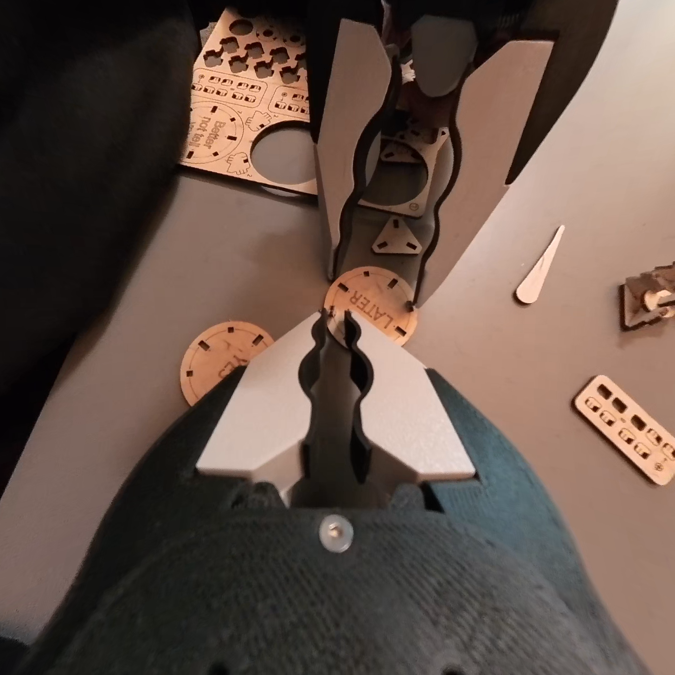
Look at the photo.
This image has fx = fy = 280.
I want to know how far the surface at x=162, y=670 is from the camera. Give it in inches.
1.4 inches or so.
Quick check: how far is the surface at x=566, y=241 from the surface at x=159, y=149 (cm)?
roughly 24.9 centimetres
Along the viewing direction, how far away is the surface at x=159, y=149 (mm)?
162 millimetres.
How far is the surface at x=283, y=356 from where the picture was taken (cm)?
Somewhere near 9.9 centimetres.
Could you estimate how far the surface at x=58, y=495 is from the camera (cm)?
The depth is 13.4 centimetres.
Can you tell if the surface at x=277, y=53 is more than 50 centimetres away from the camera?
No.
